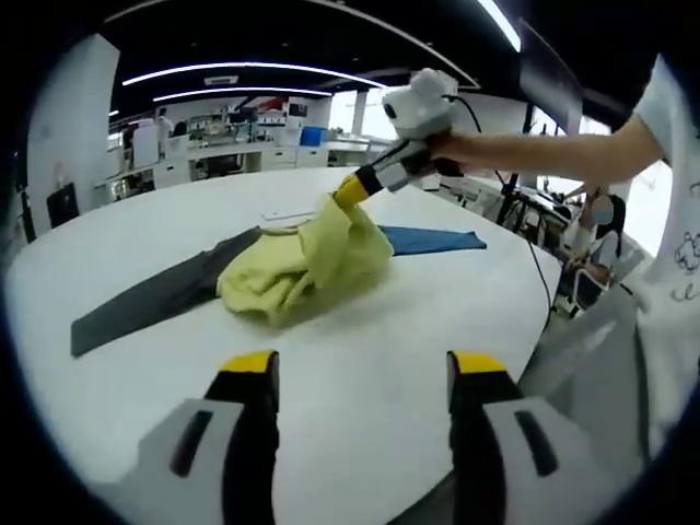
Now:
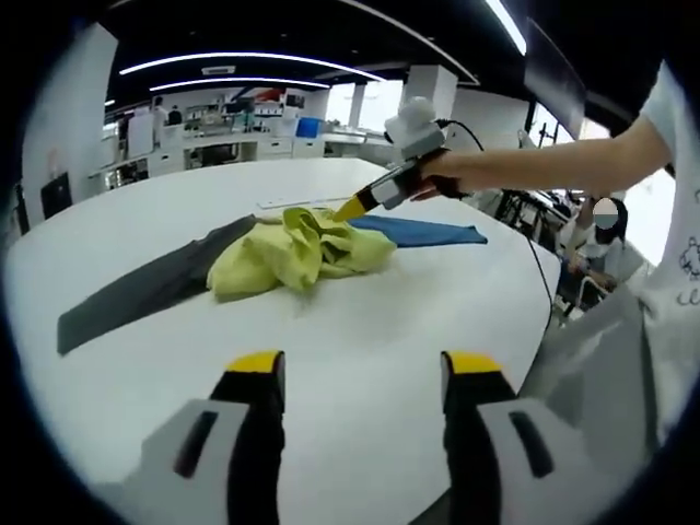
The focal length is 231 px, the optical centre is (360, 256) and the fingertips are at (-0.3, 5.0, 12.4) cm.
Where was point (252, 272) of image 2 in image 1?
[259, 281]
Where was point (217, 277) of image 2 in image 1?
[226, 285]
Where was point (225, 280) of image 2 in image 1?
[234, 288]
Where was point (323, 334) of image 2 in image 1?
[325, 339]
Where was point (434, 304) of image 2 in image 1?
[432, 309]
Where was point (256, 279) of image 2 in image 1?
[263, 287]
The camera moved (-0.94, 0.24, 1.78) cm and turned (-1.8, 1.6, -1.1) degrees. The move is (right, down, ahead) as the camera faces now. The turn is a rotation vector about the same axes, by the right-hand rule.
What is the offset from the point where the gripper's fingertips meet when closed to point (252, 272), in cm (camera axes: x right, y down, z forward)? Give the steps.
Match in image 1: (259, 281)
Lens distortion: small
With the camera's turn undone = (259, 281) rotated by (1.8, -1.6, 1.1) degrees = (251, 272)
Parallax in x = 251 - 252 = -1 px, too small to triangulate
Depth ≈ 27.7 cm
Right of the camera ≈ -14.1 cm
Down from the camera ≈ 2.1 cm
Offset = (right, down, depth) - fingertips = (-14.1, 2.1, 27.7) - (-0.3, 5.0, 12.4) = (-13.8, -2.9, 15.3) cm
Is that point where the fingertips would close? no
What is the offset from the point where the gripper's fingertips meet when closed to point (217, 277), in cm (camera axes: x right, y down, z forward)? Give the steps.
Match in image 1: (226, 285)
Lens distortion: too large to triangulate
Depth ≈ 26.7 cm
Right of the camera ≈ -19.3 cm
Down from the camera ≈ 2.8 cm
Offset = (right, down, depth) - fingertips = (-19.3, 2.8, 26.7) - (-0.3, 5.0, 12.4) = (-19.0, -2.2, 14.3) cm
Is that point where the fingertips would close? no
